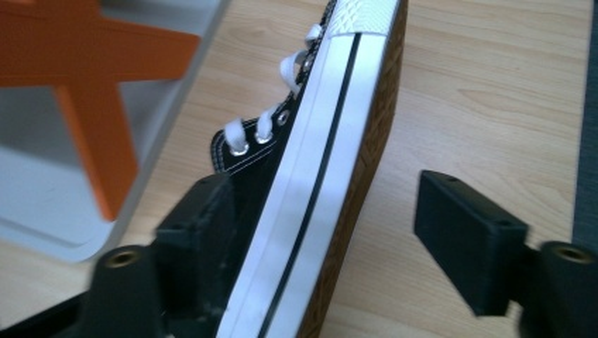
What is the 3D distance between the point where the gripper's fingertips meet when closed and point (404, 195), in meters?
0.104

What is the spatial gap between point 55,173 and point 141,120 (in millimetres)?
67

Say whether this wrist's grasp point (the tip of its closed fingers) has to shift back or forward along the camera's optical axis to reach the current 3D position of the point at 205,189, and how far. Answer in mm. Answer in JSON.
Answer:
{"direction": "back", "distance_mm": 30}

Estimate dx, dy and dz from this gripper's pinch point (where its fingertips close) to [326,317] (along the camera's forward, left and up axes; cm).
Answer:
(6.6, -0.8, -8.1)

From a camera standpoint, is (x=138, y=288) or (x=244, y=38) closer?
(x=138, y=288)

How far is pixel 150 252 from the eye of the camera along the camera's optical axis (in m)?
0.063

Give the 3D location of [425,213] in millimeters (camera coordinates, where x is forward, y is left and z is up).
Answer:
(97, -40, -14)

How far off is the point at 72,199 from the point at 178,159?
0.233ft

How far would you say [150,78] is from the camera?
0.617 ft

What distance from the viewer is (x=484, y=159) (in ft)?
0.655

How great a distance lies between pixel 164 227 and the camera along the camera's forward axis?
64 millimetres

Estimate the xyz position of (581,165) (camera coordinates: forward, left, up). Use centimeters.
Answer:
(19.4, -18.0, 0.2)

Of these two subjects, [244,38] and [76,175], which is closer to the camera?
[76,175]

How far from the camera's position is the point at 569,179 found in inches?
7.54

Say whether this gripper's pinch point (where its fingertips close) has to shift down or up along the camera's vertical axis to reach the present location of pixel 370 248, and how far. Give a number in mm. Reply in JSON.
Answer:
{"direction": "down", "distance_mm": 43}

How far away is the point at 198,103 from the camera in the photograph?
22.6 centimetres

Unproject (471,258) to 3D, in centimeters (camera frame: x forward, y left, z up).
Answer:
(7.4, -4.2, -2.2)

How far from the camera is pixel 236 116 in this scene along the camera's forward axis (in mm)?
221

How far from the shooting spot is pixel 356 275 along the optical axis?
185mm

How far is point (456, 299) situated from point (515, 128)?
0.391 feet

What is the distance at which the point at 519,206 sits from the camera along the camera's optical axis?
0.189 meters

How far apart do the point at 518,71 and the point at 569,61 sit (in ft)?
0.118

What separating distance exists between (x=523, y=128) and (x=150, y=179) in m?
0.256

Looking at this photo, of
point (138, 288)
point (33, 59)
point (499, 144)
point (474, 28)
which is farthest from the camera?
point (474, 28)

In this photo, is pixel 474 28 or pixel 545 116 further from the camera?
pixel 474 28

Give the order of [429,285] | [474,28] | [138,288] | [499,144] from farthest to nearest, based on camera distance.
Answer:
[474,28], [499,144], [429,285], [138,288]

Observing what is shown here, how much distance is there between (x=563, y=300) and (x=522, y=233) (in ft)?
0.056
